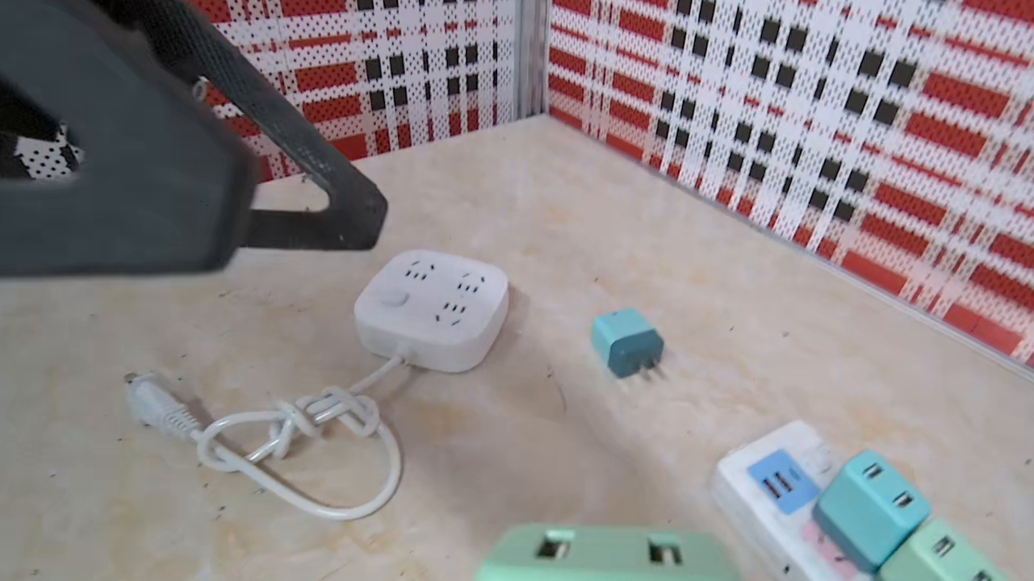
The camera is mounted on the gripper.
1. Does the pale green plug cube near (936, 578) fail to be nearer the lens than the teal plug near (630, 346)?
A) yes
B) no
B
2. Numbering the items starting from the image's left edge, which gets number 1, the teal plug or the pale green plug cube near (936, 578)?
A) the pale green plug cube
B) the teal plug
B
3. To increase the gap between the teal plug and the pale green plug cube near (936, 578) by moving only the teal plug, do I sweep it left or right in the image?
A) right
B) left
B
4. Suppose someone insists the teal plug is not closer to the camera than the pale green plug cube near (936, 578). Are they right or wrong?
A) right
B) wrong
A
